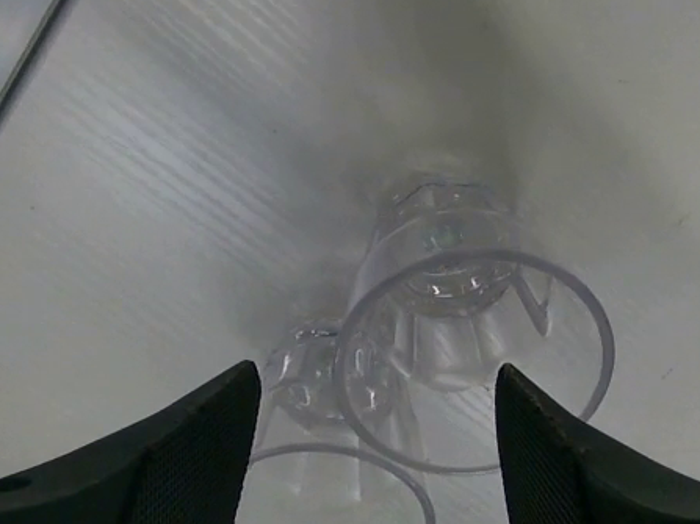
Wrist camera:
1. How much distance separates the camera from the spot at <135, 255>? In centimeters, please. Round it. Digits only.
21
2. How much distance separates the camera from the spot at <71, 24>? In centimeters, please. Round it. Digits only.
18
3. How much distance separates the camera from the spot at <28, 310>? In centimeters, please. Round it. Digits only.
22
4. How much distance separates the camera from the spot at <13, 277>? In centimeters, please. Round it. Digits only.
21
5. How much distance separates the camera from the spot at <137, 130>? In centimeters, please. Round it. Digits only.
19
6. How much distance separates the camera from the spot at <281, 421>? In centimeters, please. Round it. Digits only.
23
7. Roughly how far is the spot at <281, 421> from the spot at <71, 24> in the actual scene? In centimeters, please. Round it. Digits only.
15
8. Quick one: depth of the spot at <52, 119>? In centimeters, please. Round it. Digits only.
19
